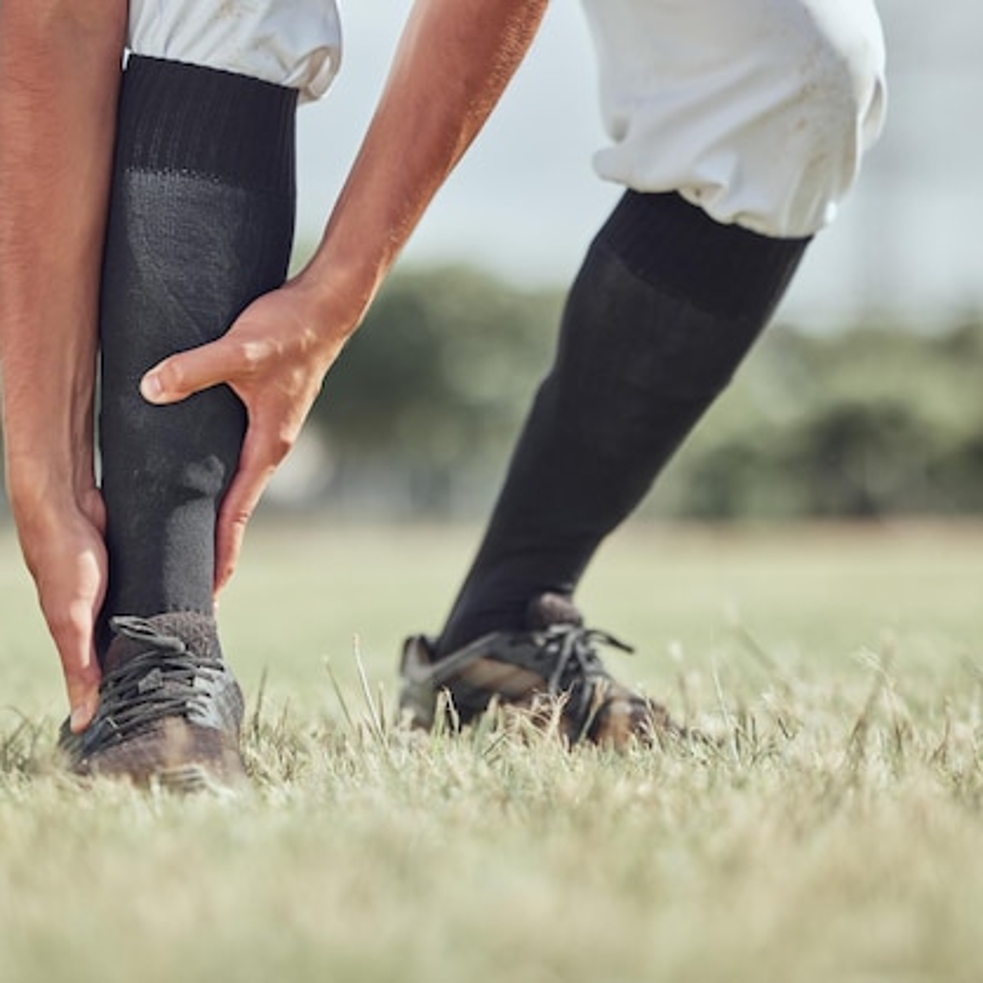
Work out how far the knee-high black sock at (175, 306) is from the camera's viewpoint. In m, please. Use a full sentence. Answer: The scene depth at the knee-high black sock at (175, 306) is 1.33 meters.
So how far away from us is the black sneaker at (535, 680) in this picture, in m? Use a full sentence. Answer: From the look of it, the black sneaker at (535, 680) is 1.54 meters from the camera.
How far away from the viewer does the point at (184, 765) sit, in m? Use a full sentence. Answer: The point at (184, 765) appears at a camera distance of 1.24 meters.
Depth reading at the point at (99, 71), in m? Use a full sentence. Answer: The distance between the camera and the point at (99, 71) comes out to 1.36 meters.
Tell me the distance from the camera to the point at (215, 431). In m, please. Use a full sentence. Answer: In this image, the depth of the point at (215, 431) is roughly 1.33 meters.
